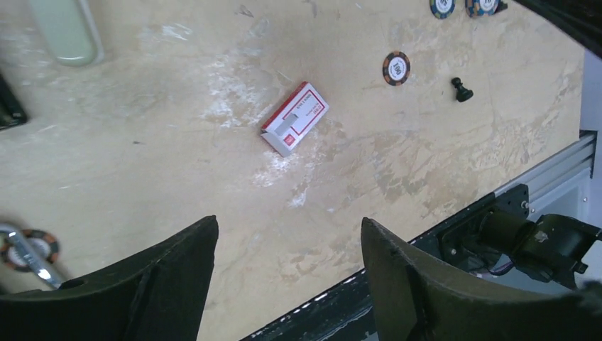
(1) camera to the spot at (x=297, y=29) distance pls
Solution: 31.2 cm
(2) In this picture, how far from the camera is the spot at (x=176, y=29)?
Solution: 27.0 cm
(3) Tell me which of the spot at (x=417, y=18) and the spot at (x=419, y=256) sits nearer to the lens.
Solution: The spot at (x=419, y=256)
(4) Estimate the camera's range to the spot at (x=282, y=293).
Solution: 38.5 cm
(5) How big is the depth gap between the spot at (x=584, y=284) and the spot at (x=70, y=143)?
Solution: 8.9 cm
